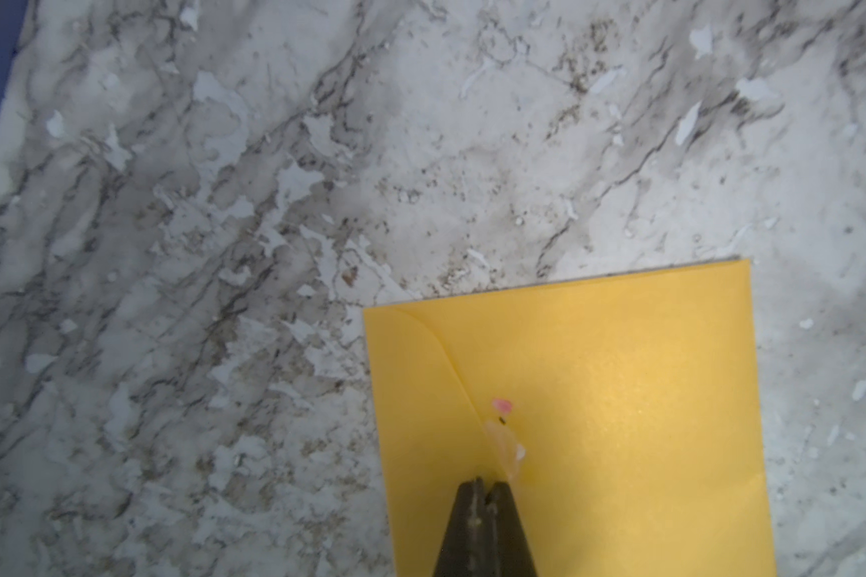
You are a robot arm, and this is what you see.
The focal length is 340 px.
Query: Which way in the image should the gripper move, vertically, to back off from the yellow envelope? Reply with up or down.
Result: Down.
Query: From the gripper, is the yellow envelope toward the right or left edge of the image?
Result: Right.
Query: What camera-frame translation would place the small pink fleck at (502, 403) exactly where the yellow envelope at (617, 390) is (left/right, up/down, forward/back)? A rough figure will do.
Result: Right: 32 mm, up: 4 mm, back: 1 mm.
